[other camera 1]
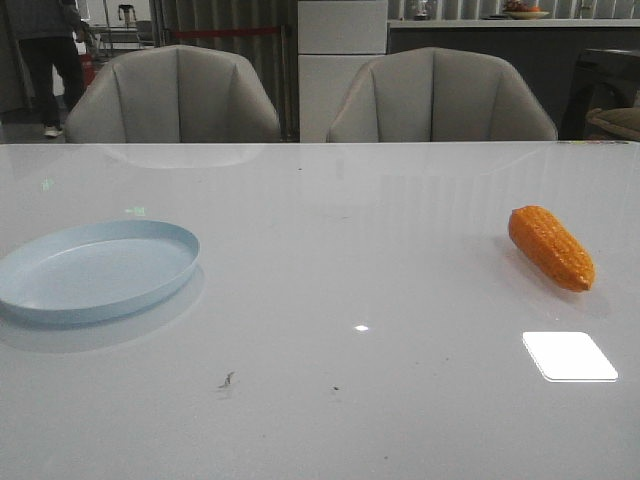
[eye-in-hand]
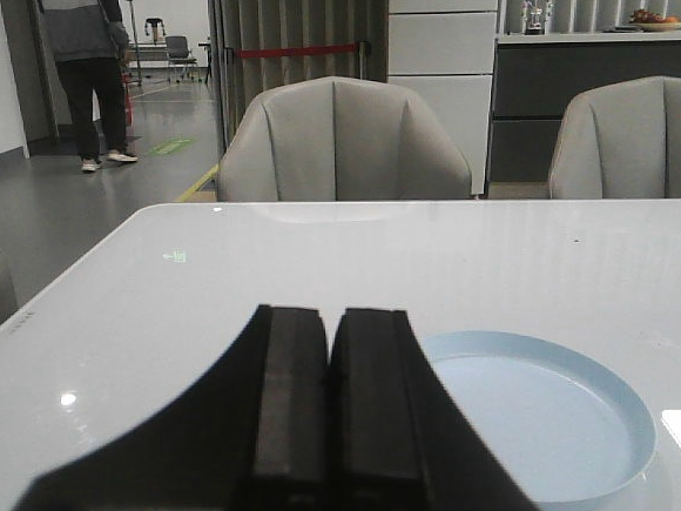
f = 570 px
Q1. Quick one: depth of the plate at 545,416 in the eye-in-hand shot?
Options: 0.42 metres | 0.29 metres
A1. 0.42 metres

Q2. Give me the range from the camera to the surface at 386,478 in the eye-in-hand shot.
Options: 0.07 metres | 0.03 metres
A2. 0.07 metres

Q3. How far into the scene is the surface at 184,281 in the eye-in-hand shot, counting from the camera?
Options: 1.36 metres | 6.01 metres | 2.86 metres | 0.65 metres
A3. 0.65 metres

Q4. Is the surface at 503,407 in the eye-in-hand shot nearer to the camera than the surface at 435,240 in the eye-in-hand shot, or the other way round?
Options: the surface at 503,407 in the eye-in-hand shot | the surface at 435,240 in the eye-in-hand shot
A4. the surface at 503,407 in the eye-in-hand shot

